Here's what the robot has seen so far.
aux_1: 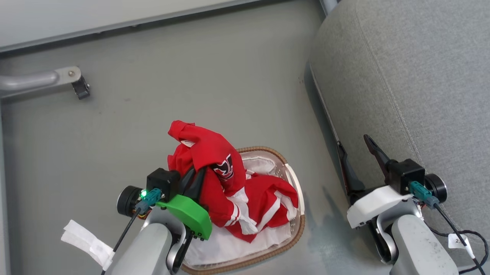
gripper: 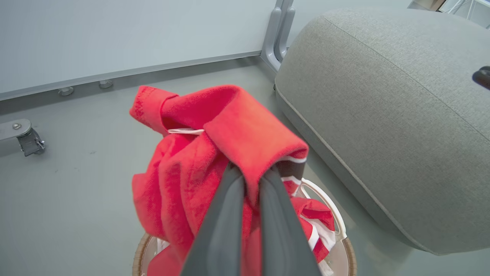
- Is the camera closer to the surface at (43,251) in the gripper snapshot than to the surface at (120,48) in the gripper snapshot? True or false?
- True
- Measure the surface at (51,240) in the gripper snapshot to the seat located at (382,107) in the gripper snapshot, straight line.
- 63.6 centimeters
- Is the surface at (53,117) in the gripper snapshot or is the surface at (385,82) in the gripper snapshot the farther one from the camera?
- The surface at (53,117) in the gripper snapshot
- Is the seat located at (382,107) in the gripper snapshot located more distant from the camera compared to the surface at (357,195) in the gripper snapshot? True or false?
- False
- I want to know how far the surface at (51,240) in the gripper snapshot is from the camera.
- 31.5 centimeters
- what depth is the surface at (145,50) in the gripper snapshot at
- 49.8 centimeters
